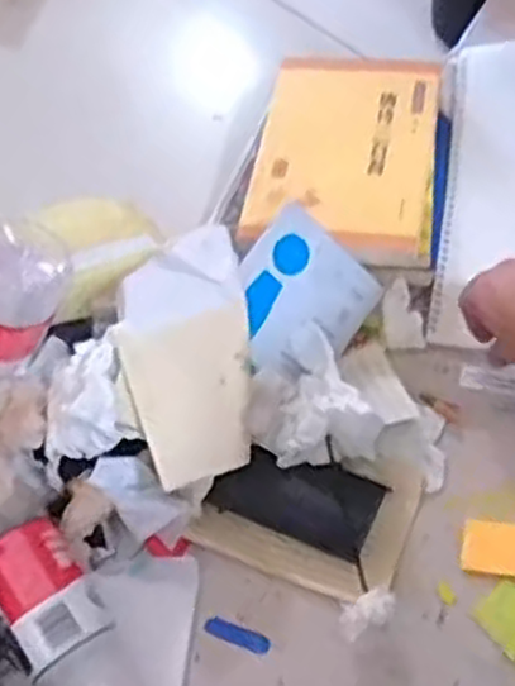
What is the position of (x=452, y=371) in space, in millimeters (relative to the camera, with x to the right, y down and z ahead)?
(150, 22, 677)

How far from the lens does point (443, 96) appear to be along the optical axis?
75.6cm

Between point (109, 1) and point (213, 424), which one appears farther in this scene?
point (109, 1)

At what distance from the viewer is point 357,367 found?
2.288 ft

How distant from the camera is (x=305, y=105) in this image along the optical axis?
2.420ft

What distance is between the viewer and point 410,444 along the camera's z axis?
66.4cm

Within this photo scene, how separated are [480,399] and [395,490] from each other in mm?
96

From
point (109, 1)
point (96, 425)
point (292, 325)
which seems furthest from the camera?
point (109, 1)

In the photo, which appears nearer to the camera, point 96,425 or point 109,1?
point 96,425

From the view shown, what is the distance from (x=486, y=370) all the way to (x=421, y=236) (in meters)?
0.115

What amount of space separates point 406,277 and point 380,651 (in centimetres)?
28.0

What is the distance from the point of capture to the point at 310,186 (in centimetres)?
69.7

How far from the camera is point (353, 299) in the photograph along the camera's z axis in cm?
69.2

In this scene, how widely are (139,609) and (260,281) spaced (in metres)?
0.241

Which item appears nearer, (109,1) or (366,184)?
(366,184)

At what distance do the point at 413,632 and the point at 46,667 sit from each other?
23.8 centimetres

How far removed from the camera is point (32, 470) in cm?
64.7

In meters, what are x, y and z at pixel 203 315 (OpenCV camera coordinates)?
(-0.036, -0.019, 0.618)

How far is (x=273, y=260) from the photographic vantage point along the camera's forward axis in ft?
2.157

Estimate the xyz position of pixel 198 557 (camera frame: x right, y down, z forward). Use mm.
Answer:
(-41, 152, 645)

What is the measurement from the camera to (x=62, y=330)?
66.7 centimetres

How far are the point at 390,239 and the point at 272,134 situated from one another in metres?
0.140

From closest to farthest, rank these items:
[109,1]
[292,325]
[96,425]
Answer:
[96,425] → [292,325] → [109,1]
